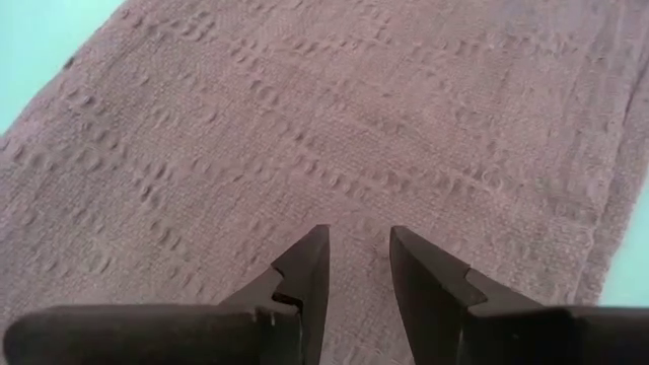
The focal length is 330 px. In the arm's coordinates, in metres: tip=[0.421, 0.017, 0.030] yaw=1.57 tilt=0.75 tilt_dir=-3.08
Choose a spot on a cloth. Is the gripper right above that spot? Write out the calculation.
Cloth: pixel (322, 126)
Spot straight below the gripper: (358, 251)
Error right in the picture ≈ -0.013 m
Error up in the picture ≈ 0.054 m
Picture right, in the arm's axes = (cos(yaw), sin(yaw)) = (cos(1.57), sin(1.57)) = (0.001, 1.000)
Picture up, in the arm's axes = (-sin(yaw), cos(yaw)) = (-1.000, 0.001)
Move = error right * picture right + error up * picture up = -0.013 * (0.001, 1.000) + 0.054 * (-1.000, 0.001) = (-0.054, -0.013) m
Target = tip + move = (0.421, 0.017) + (-0.054, -0.013) = (0.367, 0.004) m
Length of the move = sqrt((-0.054)^2 + (-0.013)^2) = 0.056 m
Lined up (within 0.02 m)? 0.056 >= 0.02, so no
